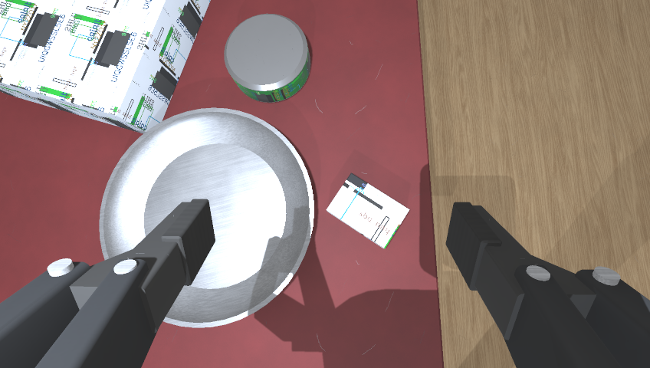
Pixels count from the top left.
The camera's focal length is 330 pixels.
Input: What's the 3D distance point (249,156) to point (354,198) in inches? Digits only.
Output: 4.6
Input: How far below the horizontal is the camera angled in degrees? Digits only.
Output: 79
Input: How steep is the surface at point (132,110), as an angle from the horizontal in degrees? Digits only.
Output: 90
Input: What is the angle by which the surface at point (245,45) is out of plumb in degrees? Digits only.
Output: 90
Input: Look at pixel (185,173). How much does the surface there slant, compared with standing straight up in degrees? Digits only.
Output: 90
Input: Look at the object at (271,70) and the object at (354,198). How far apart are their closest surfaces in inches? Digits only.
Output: 4.2
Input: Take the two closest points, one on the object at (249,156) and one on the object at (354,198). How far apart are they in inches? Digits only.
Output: 0.5
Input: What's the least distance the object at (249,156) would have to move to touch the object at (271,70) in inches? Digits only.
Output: 0.9
